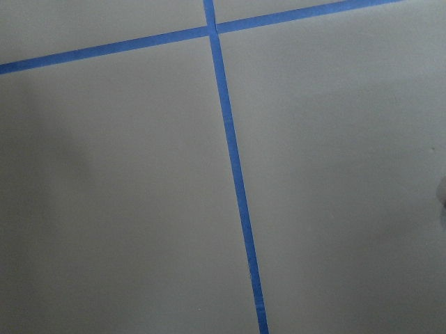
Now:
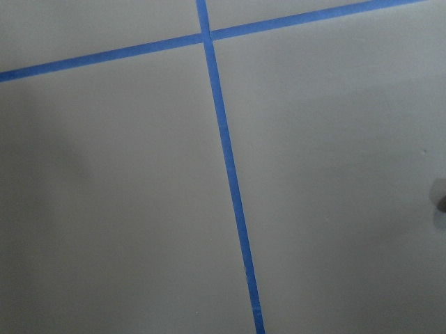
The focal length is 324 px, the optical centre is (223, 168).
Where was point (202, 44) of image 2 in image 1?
[208, 37]
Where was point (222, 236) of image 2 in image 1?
[226, 233]
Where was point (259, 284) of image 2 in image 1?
[263, 282]
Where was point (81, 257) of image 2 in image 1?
[82, 253]
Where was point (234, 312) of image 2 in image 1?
[237, 310]
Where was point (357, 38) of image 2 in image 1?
[366, 33]
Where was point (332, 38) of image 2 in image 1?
[341, 32]
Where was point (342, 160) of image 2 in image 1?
[349, 157]
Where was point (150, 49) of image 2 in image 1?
[155, 42]
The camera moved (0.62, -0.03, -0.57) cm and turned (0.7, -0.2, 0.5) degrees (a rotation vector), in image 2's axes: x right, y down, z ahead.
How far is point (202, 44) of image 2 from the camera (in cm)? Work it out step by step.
In image 1: (208, 37)
Lens distortion: small
Corrected for the turn = (208, 37) rotated by (-0.7, 0.2, -0.5) degrees = (208, 42)
Parallax in x = 208 - 202 = 6 px, too small to triangulate
Depth by eye ≈ 33.2 cm
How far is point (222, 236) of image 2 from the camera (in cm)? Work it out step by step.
In image 1: (226, 233)
Lens distortion: small
Corrected for the turn = (226, 233) rotated by (-0.7, 0.2, -0.5) degrees = (228, 237)
Parallax in x = 228 - 222 = 6 px, too small to triangulate
Depth by eye ≈ 35.2 cm
